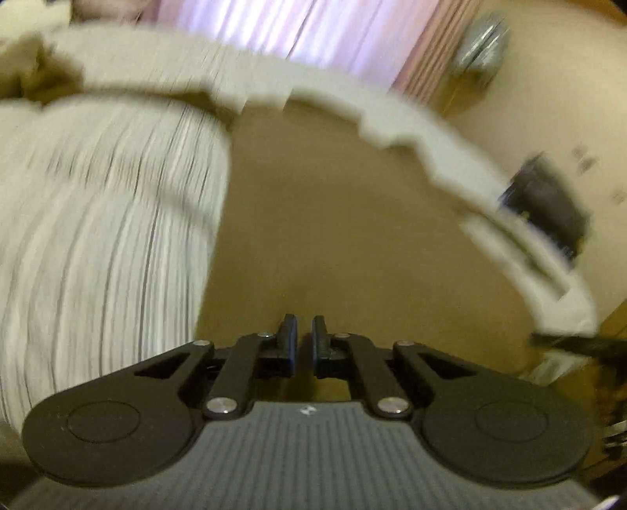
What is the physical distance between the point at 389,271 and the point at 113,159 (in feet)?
0.875

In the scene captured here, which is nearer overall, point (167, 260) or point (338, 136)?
point (167, 260)

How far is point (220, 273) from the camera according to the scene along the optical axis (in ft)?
0.590

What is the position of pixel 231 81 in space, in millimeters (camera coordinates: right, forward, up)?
(-177, 570, 387)

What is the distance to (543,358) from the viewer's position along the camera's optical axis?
0.258 metres

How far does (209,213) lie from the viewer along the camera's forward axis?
21.7 cm

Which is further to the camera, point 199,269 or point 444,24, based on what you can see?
point 444,24

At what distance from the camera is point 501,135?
1717mm

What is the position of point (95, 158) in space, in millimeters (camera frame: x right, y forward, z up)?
(-195, 205, 85)

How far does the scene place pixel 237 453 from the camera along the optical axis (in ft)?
0.153

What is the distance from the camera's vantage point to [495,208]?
67.8cm

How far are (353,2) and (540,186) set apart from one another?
5.561 feet

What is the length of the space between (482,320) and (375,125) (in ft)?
2.087

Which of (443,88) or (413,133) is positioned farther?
(443,88)

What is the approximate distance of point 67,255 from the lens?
137 mm

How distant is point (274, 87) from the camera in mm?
650

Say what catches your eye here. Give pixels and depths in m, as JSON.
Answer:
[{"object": "olive-brown long-sleeved shirt", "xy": [333, 220], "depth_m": 0.267}, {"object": "bed", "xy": [98, 235], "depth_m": 0.158}]

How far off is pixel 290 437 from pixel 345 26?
2151 millimetres
